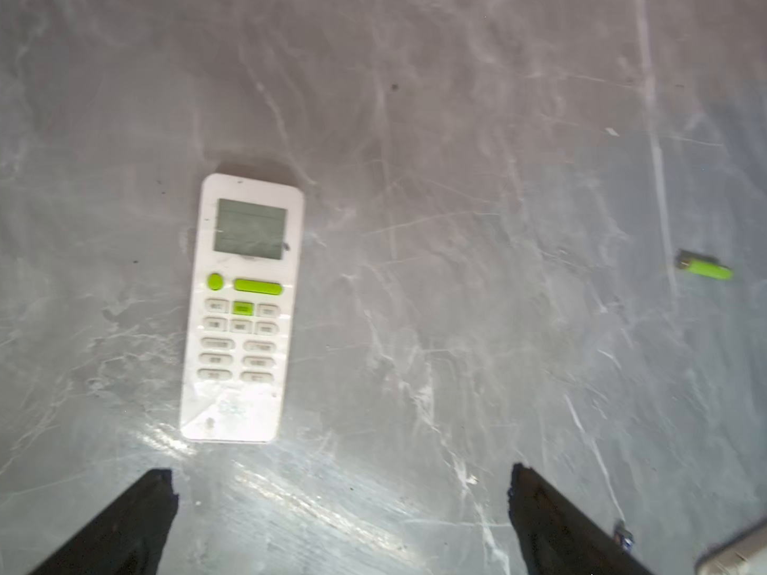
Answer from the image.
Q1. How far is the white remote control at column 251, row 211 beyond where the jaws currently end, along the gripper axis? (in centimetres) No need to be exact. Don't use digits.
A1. thirteen centimetres

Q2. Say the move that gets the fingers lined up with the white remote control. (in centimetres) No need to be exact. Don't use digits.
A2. left by five centimetres; up by four centimetres

